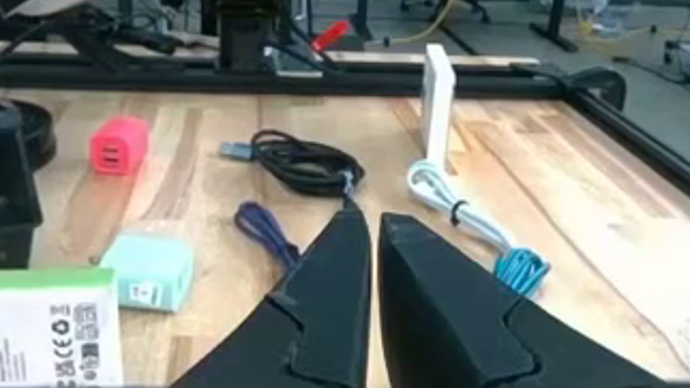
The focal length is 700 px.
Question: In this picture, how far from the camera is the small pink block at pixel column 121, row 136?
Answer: 53.3 centimeters

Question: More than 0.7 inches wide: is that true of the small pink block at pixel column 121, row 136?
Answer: Yes

